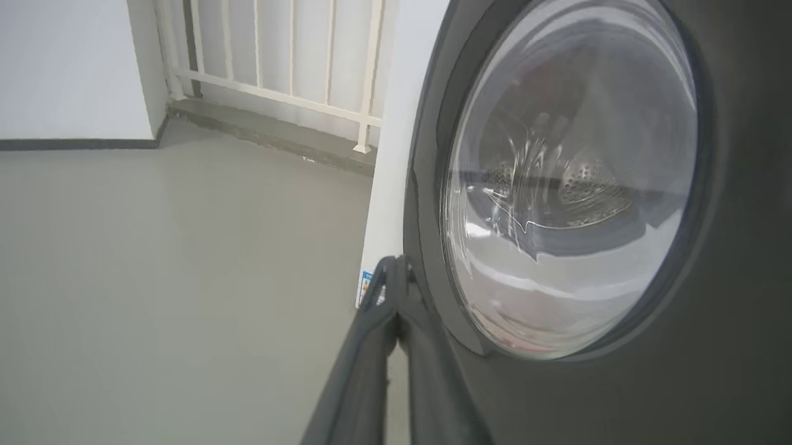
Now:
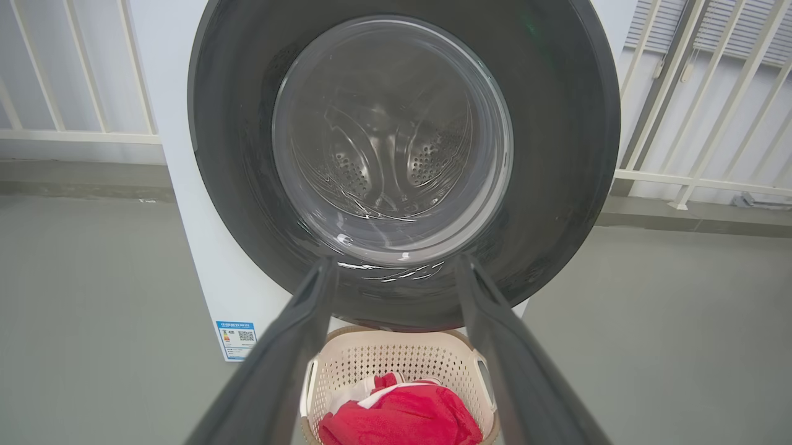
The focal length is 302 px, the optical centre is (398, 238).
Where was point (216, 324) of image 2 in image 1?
[362, 274]
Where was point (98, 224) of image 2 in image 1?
[267, 168]
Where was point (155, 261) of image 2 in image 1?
[306, 209]
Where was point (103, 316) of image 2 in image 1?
[264, 241]
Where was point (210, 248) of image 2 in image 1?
[383, 208]
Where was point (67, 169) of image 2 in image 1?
[253, 119]
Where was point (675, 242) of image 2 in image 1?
out of view
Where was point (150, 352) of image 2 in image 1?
[295, 280]
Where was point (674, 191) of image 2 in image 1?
out of view
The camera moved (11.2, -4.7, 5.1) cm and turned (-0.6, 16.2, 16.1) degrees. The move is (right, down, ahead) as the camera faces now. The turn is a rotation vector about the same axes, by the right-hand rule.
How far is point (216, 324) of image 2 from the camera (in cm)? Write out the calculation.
In image 1: (362, 274)
Lens distortion: small
Corrected for the turn = (362, 274) rotated by (0.6, -16.2, -16.1) degrees = (283, 295)
Shift in x = 283 - 216 = 67 px
Pixels from centre = 283 - 398 = -115 px
Depth = (focal length × move right - pixels from centre × move ahead) / shift = (302 × 11.2 - (-115) × 5.1) / 67 = (3382.4 - (-586.5)) / 67 = 3968.9 / 67 = 59.2 cm
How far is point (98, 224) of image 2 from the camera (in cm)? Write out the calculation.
In image 1: (267, 168)
Lens distortion: too large to triangulate
Depth ≈ 105.1 cm
